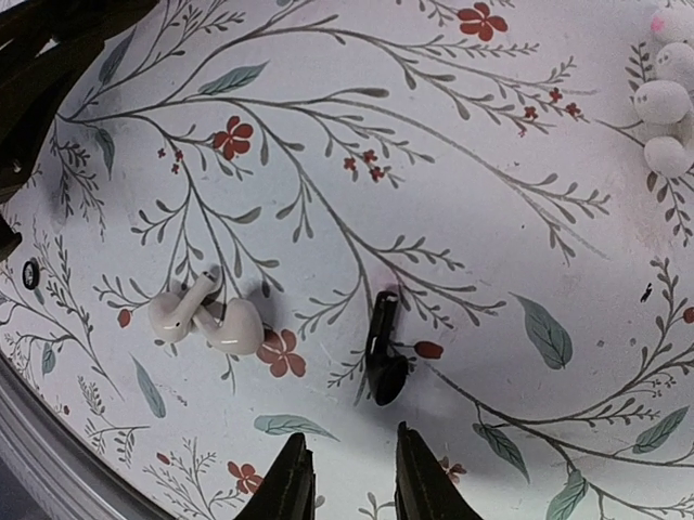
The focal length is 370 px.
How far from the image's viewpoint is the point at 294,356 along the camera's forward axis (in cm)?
11.7

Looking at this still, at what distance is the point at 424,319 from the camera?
104mm

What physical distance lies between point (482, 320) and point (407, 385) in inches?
1.18

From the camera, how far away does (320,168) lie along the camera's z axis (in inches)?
4.28

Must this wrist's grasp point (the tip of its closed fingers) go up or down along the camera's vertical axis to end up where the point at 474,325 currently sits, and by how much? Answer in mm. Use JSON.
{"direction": "up", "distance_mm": 33}

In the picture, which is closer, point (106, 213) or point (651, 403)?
point (651, 403)

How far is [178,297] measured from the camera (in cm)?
12.5

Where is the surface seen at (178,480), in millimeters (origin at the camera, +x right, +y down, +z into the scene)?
(-81, 107, 142)

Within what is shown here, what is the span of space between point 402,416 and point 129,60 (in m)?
0.18

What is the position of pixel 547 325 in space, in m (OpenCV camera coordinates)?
(0.056, 0.019, 0.094)

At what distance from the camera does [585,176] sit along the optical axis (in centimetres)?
8.7

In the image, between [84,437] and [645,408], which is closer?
[645,408]

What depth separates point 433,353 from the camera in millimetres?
104

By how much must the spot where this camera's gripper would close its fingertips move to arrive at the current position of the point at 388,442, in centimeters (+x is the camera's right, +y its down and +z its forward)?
(1.2, 0.8, 1.7)

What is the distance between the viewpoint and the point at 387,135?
0.335 feet

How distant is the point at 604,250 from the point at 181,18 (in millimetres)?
173

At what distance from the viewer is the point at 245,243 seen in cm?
11.8

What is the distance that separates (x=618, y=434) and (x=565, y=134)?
9.6cm

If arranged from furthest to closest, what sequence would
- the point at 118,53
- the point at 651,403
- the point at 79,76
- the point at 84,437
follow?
the point at 84,437 → the point at 118,53 → the point at 79,76 → the point at 651,403

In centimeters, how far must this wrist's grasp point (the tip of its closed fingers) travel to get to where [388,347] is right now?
3.1

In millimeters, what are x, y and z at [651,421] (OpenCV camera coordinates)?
(99, 54, 85)

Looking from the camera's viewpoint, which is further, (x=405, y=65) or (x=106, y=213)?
(x=106, y=213)

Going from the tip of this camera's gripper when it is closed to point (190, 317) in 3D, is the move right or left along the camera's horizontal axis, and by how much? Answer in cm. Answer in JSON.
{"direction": "left", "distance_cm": 5.5}

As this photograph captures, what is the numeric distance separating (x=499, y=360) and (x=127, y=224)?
0.480 ft

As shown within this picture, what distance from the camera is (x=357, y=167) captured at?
105mm

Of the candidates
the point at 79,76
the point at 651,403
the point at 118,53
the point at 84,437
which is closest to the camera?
the point at 651,403

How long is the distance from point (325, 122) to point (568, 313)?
0.298 ft
